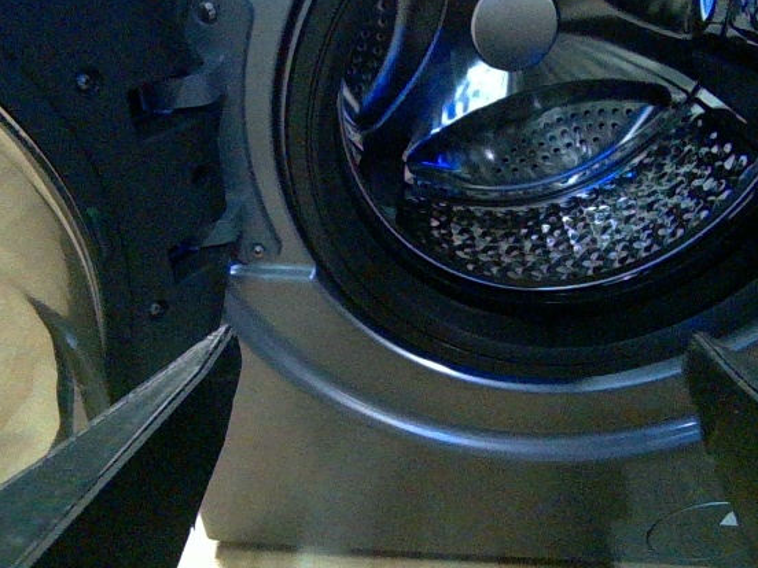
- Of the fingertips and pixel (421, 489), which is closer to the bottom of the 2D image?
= Pixel (421, 489).
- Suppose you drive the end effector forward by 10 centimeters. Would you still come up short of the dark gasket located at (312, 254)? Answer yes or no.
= Yes.
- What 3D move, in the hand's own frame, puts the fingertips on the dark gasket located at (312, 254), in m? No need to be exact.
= left by 0.07, down by 0.12, forward by 0.23
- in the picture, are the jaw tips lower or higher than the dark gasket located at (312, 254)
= Lower.
